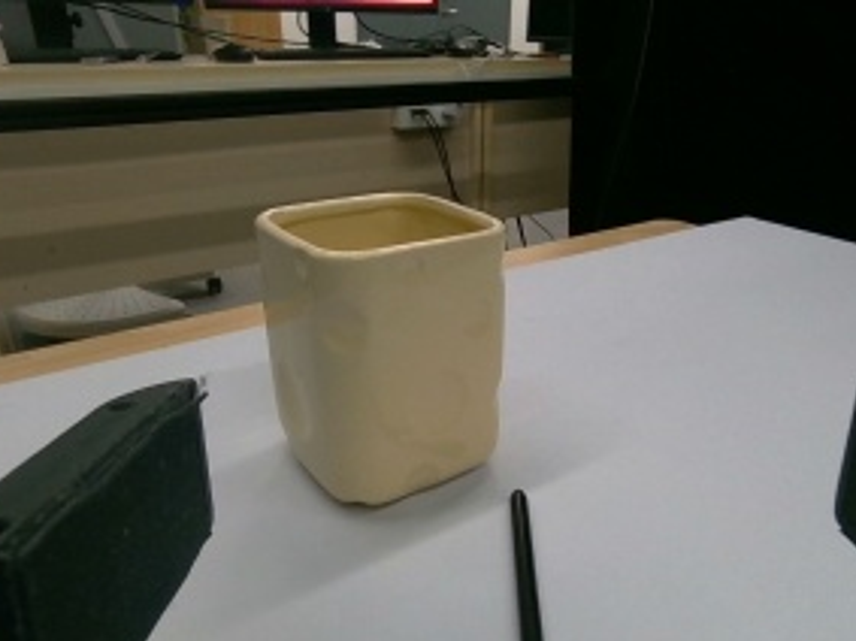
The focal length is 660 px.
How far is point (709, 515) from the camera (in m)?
0.266
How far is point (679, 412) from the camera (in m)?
0.340
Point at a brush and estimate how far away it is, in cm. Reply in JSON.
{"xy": [527, 606], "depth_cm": 21.9}
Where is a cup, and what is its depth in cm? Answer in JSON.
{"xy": [388, 346], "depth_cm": 24.0}
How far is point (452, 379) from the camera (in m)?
0.263
